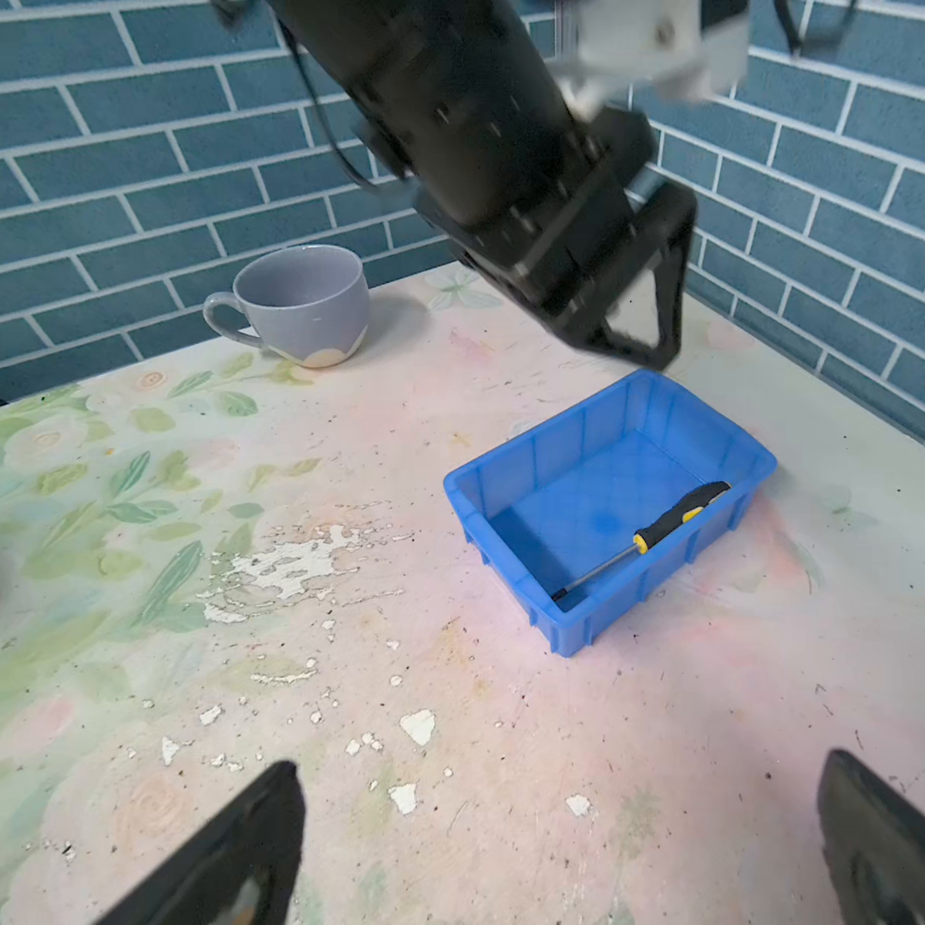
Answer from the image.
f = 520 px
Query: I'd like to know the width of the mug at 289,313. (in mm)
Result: 137
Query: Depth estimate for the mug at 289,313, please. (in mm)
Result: 477
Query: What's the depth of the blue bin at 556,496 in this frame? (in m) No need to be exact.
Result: 0.42
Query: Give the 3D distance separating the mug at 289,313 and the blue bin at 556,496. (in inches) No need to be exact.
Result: 12
